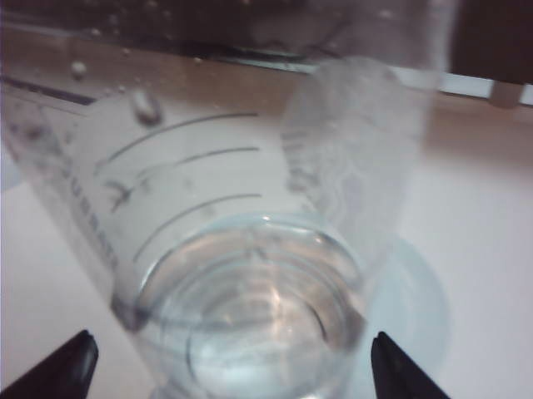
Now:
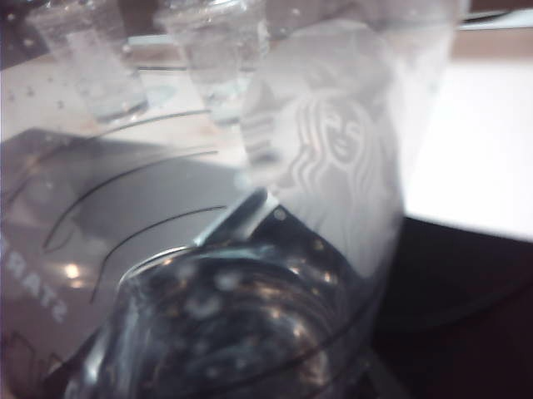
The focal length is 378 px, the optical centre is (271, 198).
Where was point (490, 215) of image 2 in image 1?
out of view
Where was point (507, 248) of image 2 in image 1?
out of view
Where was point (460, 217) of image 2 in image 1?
out of view
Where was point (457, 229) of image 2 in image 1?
out of view
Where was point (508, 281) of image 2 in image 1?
out of view
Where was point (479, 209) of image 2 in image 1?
out of view
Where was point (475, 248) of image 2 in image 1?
out of view
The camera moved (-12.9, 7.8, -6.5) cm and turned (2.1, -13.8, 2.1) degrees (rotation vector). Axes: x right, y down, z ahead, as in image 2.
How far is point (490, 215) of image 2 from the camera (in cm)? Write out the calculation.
Same point in image 1: out of view, so can't triangulate
Depth ≈ 19.8 cm
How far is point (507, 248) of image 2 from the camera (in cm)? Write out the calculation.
Same point in image 1: out of view, so can't triangulate
Depth ≈ 17.4 cm
